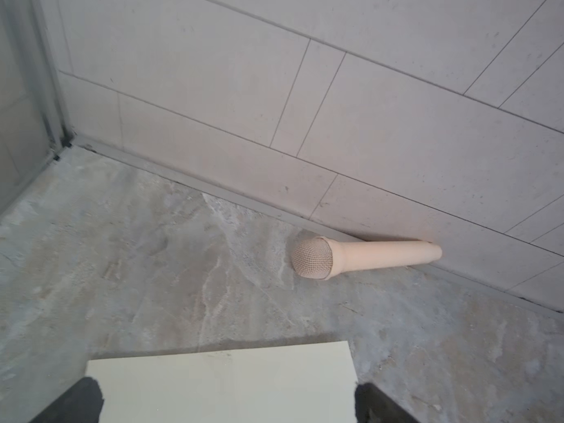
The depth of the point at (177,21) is 0.29 m.
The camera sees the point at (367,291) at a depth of 0.38 m.
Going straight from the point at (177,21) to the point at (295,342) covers 0.35 m.
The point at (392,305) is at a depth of 0.38 m.
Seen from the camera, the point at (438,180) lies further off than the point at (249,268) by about 0.07 m.
